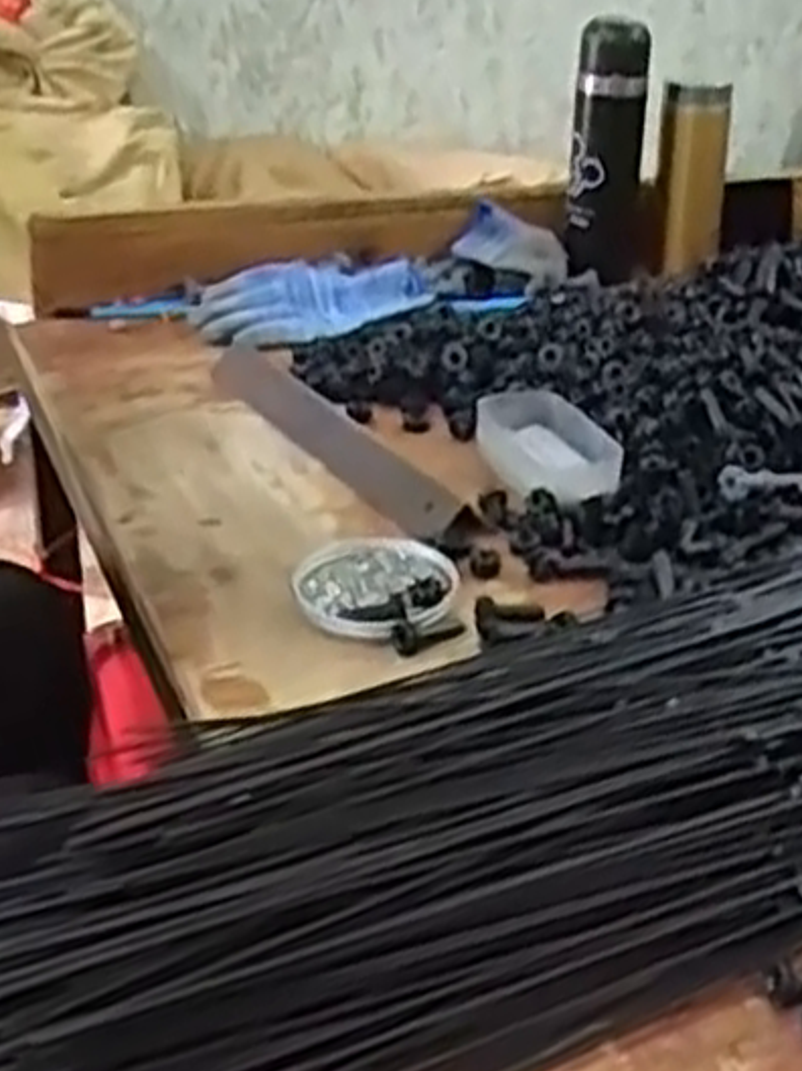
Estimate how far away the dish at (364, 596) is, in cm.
81.2
